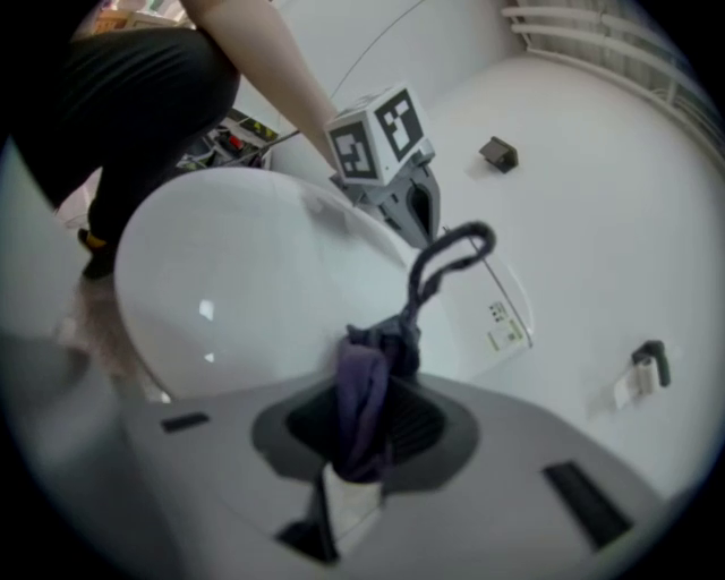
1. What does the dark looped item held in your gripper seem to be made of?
Fabric
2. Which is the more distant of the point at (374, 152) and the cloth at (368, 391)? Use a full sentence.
Of the point at (374, 152) and the cloth at (368, 391), the more distant from the viewpoint is the point at (374, 152).
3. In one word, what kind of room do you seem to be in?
Bathroom
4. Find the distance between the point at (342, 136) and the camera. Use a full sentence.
The point at (342, 136) sits 12.2 centimeters from the camera.
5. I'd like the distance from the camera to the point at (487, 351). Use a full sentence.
From the viewpoint of this photo, the point at (487, 351) is 33.4 centimeters away.
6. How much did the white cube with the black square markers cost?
I can't tell the cost of the cube from the photo.
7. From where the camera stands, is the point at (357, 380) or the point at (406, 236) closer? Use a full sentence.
Measured from the camera, the closer of the point at (357, 380) and the point at (406, 236) is the point at (357, 380).
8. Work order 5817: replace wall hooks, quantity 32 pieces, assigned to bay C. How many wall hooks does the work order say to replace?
32 pieces
